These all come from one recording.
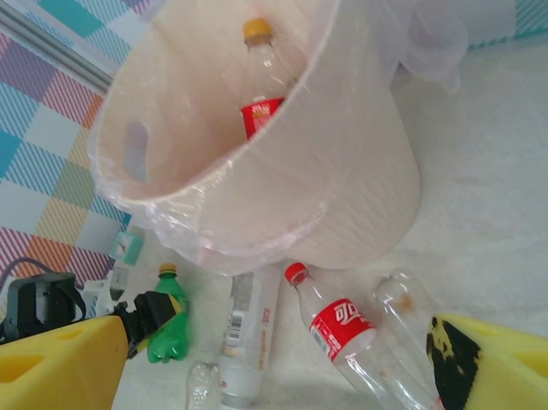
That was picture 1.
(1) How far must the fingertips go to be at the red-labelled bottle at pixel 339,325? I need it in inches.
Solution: 11.7 inches.
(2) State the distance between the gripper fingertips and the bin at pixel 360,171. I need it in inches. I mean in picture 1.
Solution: 8.0 inches.
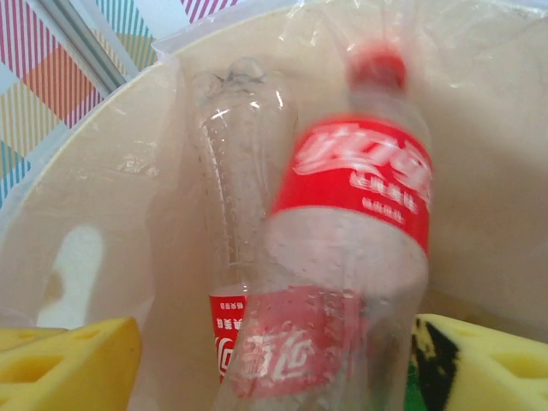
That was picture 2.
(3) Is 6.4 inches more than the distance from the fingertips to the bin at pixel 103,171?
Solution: Yes.
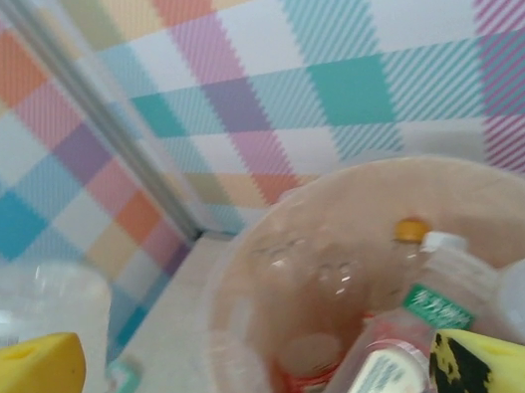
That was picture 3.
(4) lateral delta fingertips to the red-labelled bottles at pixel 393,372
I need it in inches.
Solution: 3.2 inches right.
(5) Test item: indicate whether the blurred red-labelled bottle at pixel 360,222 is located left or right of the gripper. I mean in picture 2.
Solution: Right.
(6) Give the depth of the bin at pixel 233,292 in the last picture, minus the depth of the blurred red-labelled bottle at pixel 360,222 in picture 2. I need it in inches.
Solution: 9.1 inches.
